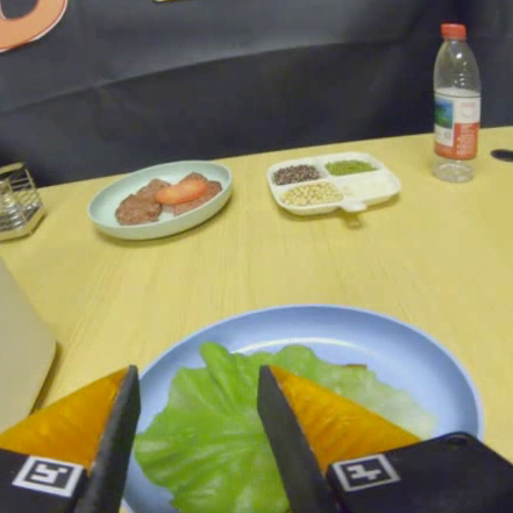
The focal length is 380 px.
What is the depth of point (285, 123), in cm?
75.4
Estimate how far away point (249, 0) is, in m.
0.638
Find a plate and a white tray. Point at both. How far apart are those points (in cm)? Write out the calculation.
Plate: pixel (175, 170), depth: about 59.8 cm
White tray: pixel (365, 187), depth: about 43.9 cm
Difference in the image plane: about 25.3 cm
Depth difference = 59.8 - 43.9 = 15.9 cm
Distance = sqrt(difference in the image plane^2 + depth difference^2) = sqrt(25.3^2 + 15.9^2) = 29.9 cm
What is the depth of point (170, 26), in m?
0.676
